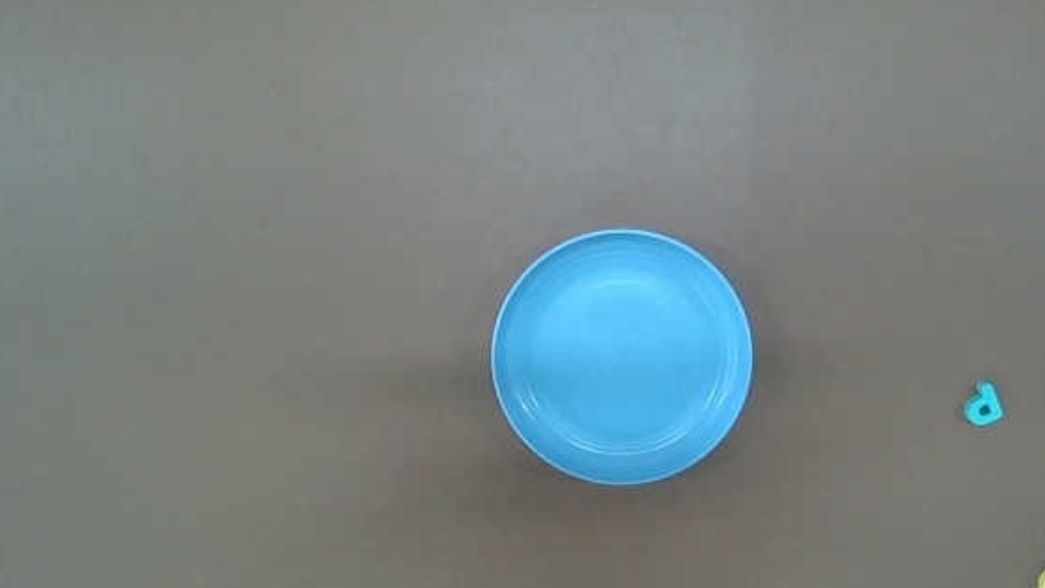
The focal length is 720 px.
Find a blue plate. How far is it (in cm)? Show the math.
Pixel: (621, 344)
Opposite edges: (491, 357), (751, 357)
Size in pixels = 751 − 491 = 260 px
True size ≈ 19.5 cm
Depth = focal length × true size ÷ size in pixels = 720 × 19.5 ÷ 260 = 54.0 cm
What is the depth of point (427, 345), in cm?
56.5
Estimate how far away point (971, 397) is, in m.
0.567
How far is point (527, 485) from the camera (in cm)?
58.7
